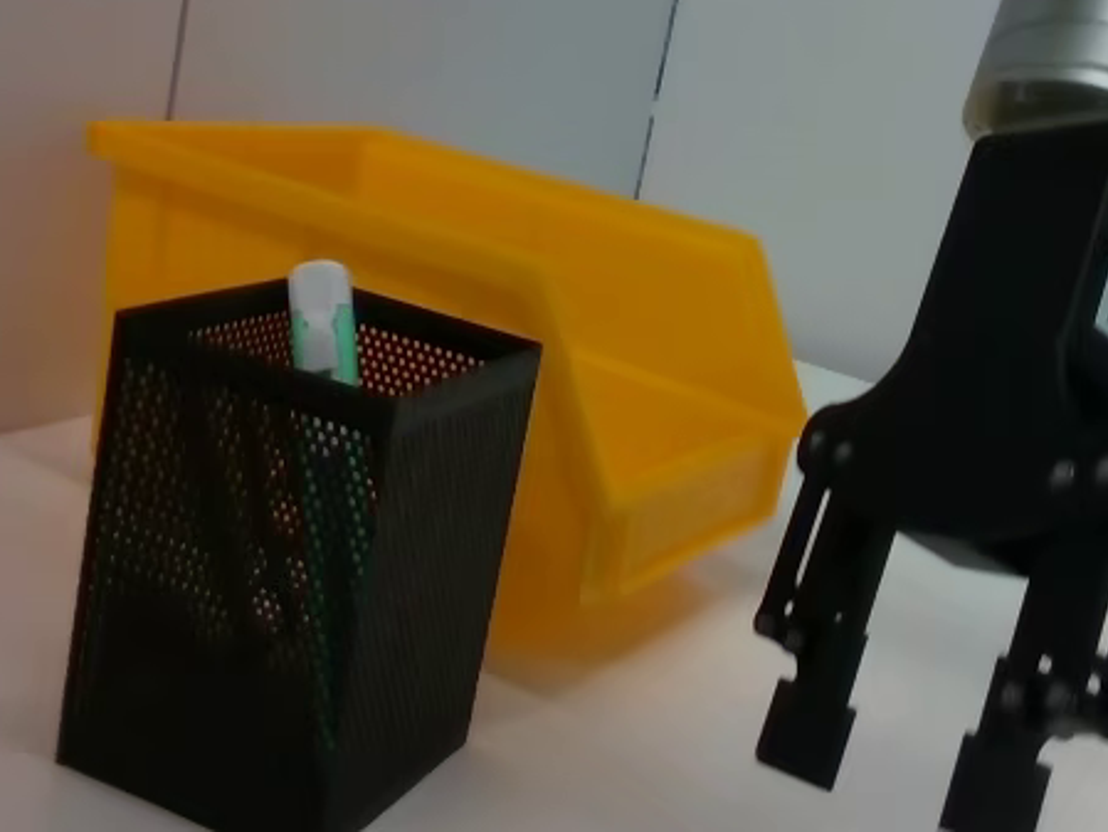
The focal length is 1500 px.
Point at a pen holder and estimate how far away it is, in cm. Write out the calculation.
Pixel: (282, 564)
Opposite edges: (87, 526), (497, 584)
Span in pixels = √((497 − 87)² + (584 − 526)²) = 414 px
Actual span ≈ 9.5 cm
Depth = focal length × actual span ÷ span in pixels = 1500 × 9.5 ÷ 414 = 34.4 cm
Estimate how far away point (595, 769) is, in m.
0.394
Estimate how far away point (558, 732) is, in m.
0.409
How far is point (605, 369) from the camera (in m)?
0.554
